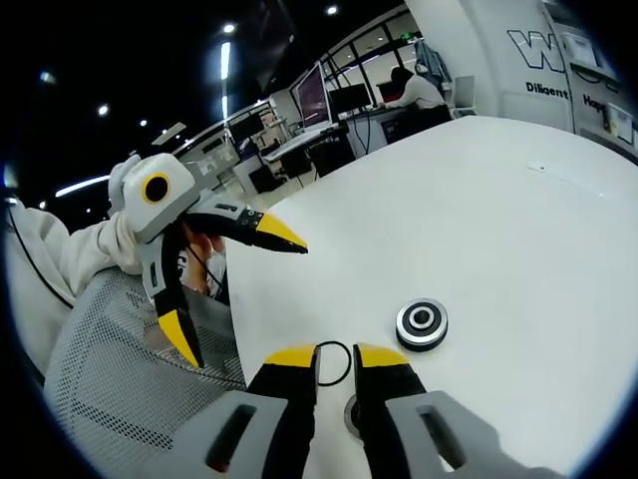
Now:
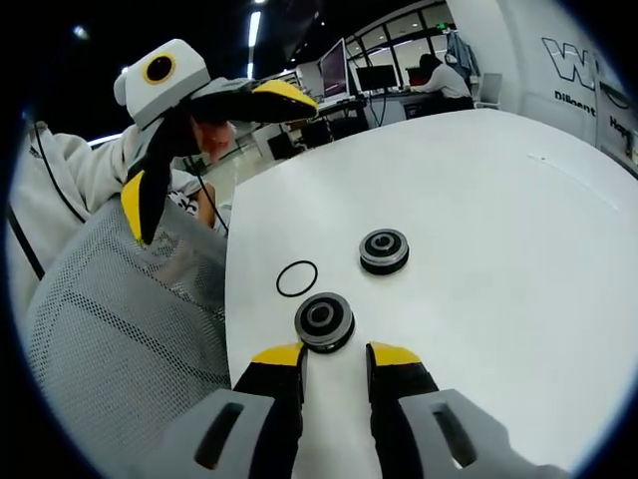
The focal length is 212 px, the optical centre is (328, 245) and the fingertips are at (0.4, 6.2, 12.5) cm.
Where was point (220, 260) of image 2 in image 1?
[226, 331]
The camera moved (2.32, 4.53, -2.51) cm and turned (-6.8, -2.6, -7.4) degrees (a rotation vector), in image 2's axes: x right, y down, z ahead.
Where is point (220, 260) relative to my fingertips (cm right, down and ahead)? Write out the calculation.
In image 1: (226, 331)
Lens distortion: too large to triangulate
Depth ≈ 29.7 cm
Right of the camera ≈ -16.7 cm
Down from the camera ≈ 2.4 cm
From the fingertips = (right, down, depth) - fingertips = (-16.7, 2.4, 29.7) - (0.4, 6.2, 12.5) = (-17.1, -3.8, 17.2) cm
Between the fingers? no
